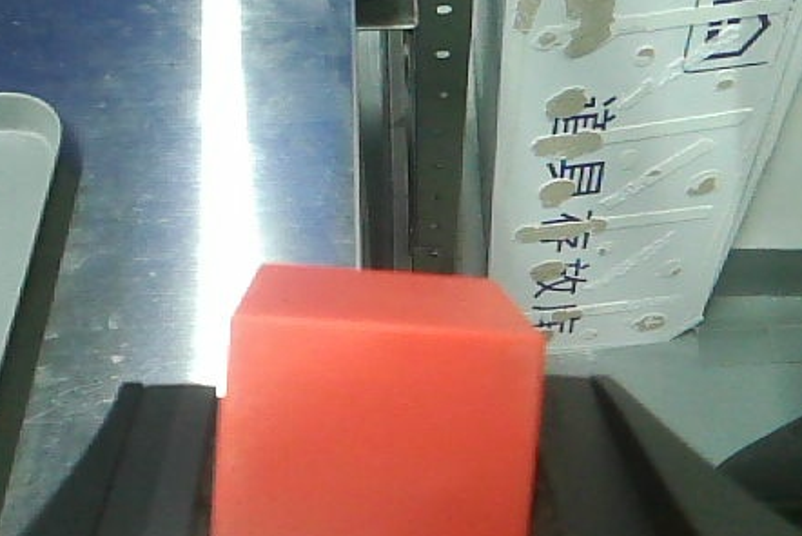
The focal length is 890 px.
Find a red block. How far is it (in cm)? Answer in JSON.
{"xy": [378, 409], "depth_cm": 9.1}
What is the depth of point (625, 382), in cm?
118.2
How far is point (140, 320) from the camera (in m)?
0.35
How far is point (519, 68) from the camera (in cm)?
85.4
